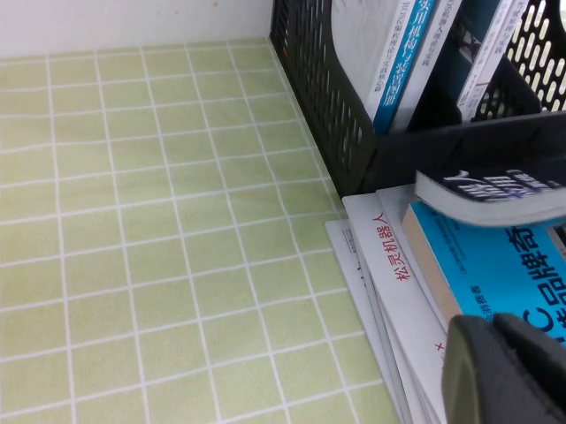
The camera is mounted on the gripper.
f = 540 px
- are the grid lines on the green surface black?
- no, they're white
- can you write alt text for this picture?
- a black mesh holder with books sits beside a green surface marked with a white grid.
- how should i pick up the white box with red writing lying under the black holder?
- clear what's on top, then slide it out flat
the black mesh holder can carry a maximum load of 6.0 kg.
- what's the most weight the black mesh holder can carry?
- 6.0 kg
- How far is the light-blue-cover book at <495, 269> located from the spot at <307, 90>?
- 27.6cm
